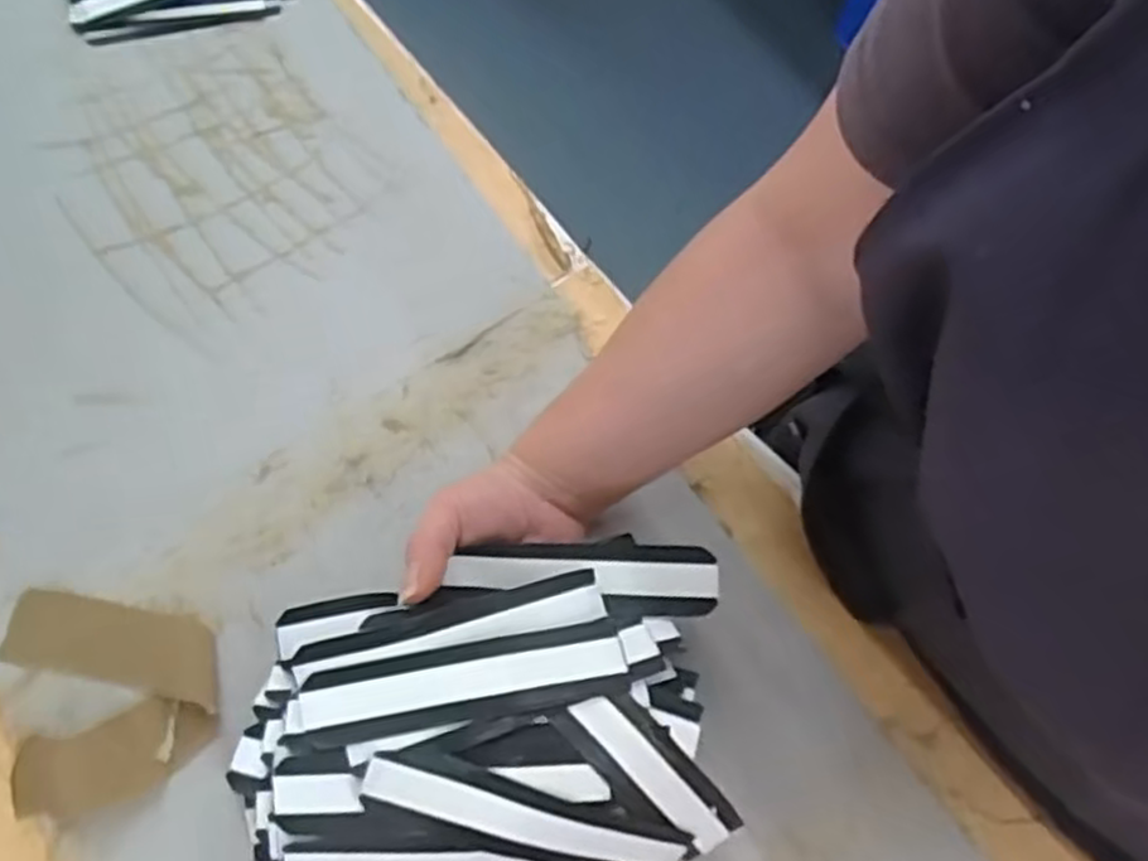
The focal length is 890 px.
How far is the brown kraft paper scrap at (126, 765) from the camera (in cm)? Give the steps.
Opposite edges: (10, 790), (217, 724)
Real size ≈ 10.3 cm
Size in the image = sqrt((217 - 10)^2 + (790 - 724)^2) = 217 px
Distance from the camera = focal length * real size / size in the image = 890 * 10.3 / 217 = 42.2 cm
